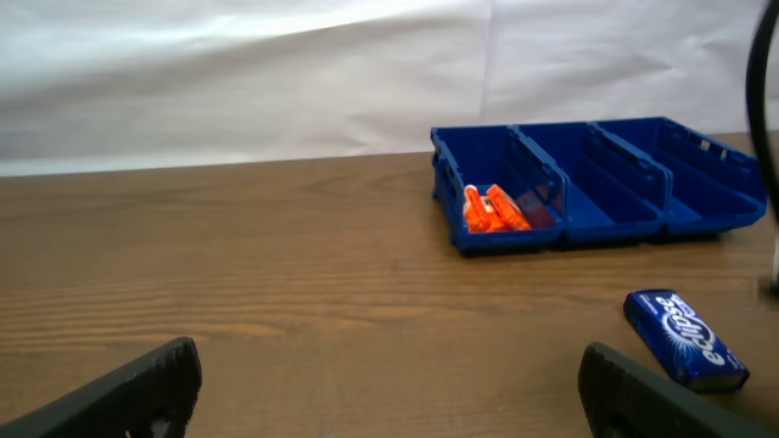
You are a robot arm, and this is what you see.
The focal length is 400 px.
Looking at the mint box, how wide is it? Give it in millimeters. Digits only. 44
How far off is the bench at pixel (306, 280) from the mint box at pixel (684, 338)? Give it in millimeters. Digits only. 300
